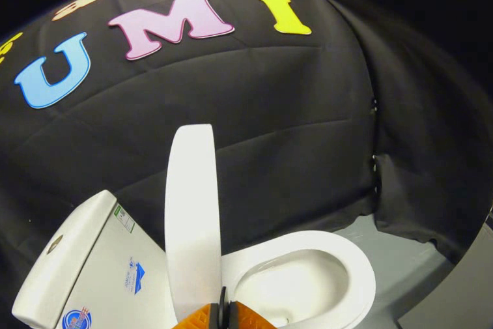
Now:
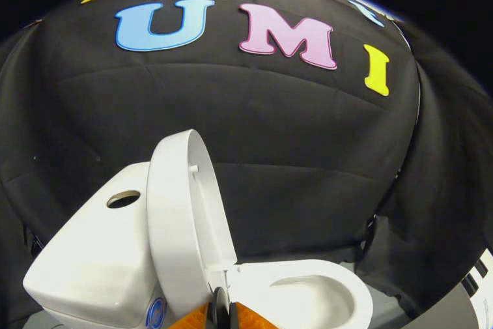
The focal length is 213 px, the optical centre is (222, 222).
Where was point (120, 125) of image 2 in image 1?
[73, 171]
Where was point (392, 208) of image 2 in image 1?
[387, 143]
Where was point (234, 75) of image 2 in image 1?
[136, 85]
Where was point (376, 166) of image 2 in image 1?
[344, 105]
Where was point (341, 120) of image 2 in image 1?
[272, 73]
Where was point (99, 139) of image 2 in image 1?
[65, 188]
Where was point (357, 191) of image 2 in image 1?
[337, 139]
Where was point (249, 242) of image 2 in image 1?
[245, 226]
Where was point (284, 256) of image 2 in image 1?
[292, 229]
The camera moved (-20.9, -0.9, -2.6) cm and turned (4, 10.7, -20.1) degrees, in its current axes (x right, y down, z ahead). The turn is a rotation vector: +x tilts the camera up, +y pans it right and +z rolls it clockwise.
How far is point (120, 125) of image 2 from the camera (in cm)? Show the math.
In image 1: (73, 171)
Lens distortion: too large to triangulate
Depth by eye ≈ 53.8 cm
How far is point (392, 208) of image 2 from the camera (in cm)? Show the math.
In image 1: (387, 143)
Lens distortion: too large to triangulate
Depth by eye ≈ 89.3 cm
